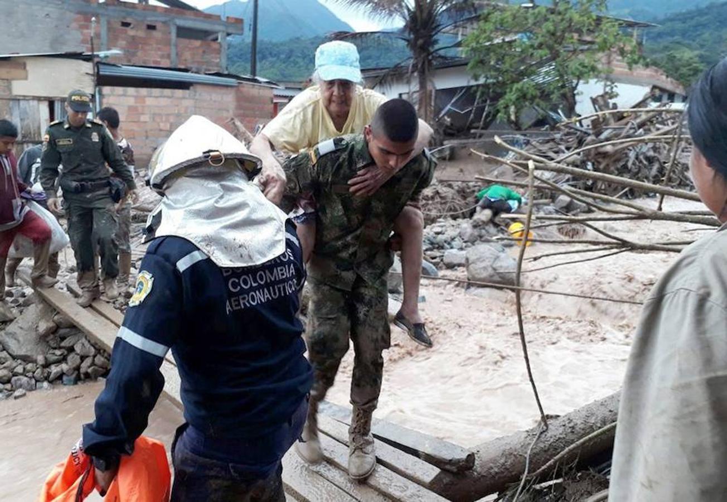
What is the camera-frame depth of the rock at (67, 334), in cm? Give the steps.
Opposite edges: (55, 332), (80, 333)
Actual size across the view: about 24.8 cm
Size in pixels = sqrt((80 - 55)^2 + (333 - 332)^2) = 25 px
Focal length: about 640 px
Distance from the camera = focal length * actual size / size in pixels = 640 * 24.8 / 25 = 634.9 cm
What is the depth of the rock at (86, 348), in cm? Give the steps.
Opposite edges: (77, 340), (92, 356)
Actual size across the view: about 20.7 cm
Size in pixels = sqrt((92 - 77)^2 + (356 - 340)^2) = 22 px
Distance from the camera = focal length * actual size / size in pixels = 640 * 20.7 / 22 = 602.2 cm
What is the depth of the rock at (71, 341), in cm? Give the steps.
Opposite edges: (62, 348), (79, 333)
Actual size across the view: about 22.6 cm
Size in pixels = sqrt((79 - 62)^2 + (348 - 333)^2) = 23 px
Distance from the camera = focal length * actual size / size in pixels = 640 * 22.6 / 23 = 628.9 cm
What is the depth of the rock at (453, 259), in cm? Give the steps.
Opposite edges: (442, 258), (466, 258)
Actual size across the view: about 36.2 cm
Size in pixels = 466 - 442 = 24 px
Distance from the camera = focal length * actual size / size in pixels = 640 * 36.2 / 24 = 965.3 cm
